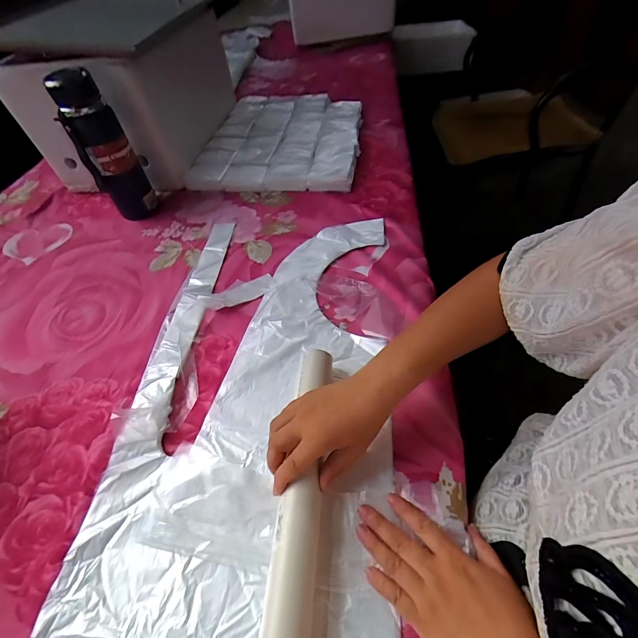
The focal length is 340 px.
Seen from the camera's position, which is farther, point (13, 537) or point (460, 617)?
point (13, 537)

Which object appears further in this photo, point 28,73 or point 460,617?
point 28,73

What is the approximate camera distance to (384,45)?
1.106 m

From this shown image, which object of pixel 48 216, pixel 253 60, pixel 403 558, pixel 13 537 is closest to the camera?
pixel 403 558

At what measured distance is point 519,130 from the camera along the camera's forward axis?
1220mm

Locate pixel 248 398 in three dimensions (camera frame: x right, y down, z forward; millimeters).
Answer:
(-86, 96, 414)

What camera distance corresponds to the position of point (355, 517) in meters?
0.325

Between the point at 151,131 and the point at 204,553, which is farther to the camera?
the point at 151,131

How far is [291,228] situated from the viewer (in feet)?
2.003

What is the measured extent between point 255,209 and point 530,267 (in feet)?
1.605

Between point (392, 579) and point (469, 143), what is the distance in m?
1.369

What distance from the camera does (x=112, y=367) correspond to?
45.5cm

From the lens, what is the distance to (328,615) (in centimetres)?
28.2

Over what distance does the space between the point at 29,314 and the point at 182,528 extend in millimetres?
430

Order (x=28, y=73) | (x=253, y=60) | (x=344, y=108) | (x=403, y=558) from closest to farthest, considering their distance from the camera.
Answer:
(x=403, y=558) → (x=28, y=73) → (x=344, y=108) → (x=253, y=60)

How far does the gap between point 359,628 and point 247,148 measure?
0.796 meters

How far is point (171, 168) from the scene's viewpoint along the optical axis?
68.8cm

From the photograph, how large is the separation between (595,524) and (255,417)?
308 mm

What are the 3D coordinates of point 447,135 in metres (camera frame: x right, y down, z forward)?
(0.456, -0.651, 1.209)

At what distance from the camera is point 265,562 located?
1.009ft

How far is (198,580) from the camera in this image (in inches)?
11.99

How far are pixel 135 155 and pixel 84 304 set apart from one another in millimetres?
283

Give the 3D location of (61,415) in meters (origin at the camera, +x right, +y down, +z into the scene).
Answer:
(-0.317, 0.118, 0.419)
